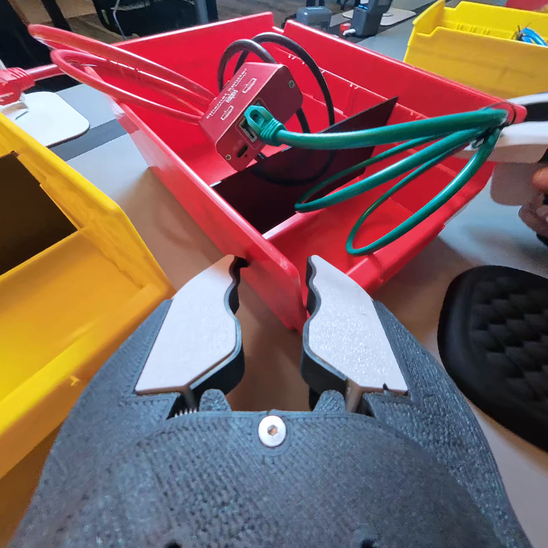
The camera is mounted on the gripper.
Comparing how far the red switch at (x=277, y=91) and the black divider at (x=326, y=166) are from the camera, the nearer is the red switch.
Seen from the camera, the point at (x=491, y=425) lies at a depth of 0.149 m.
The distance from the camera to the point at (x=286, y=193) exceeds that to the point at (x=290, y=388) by 0.037 m.
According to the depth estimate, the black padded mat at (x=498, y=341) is 0.159 m from the camera.
